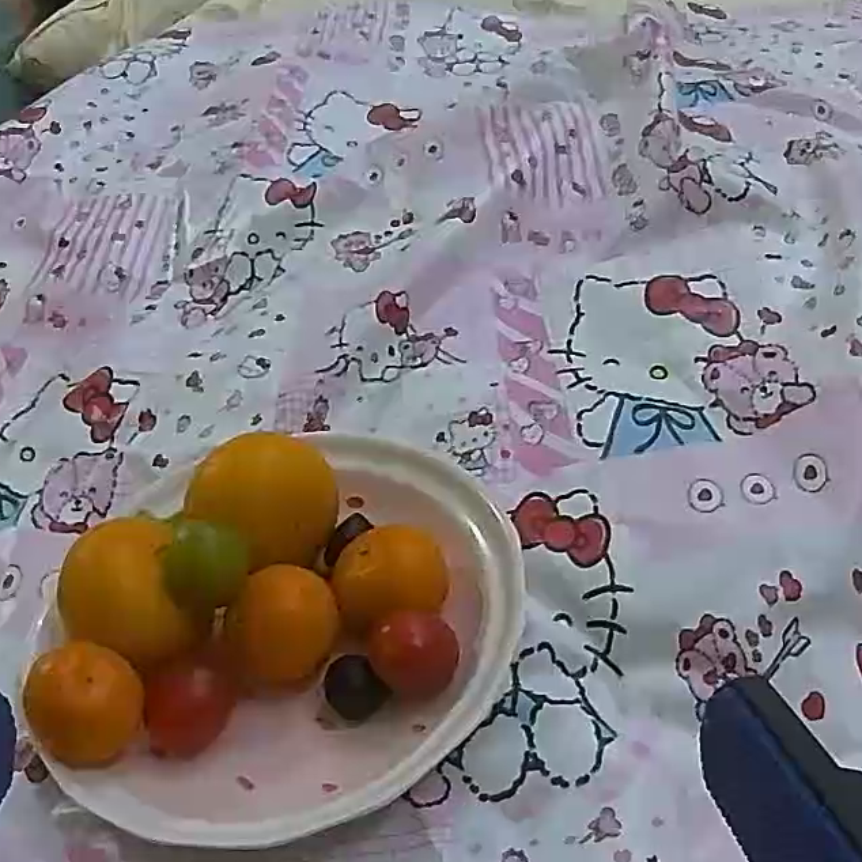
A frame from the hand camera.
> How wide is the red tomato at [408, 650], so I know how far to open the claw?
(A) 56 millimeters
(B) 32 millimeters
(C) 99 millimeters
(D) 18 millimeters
(B)
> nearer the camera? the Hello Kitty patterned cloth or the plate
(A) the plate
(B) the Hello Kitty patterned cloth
(A)
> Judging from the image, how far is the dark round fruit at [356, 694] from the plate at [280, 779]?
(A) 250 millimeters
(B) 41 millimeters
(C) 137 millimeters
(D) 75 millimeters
(B)
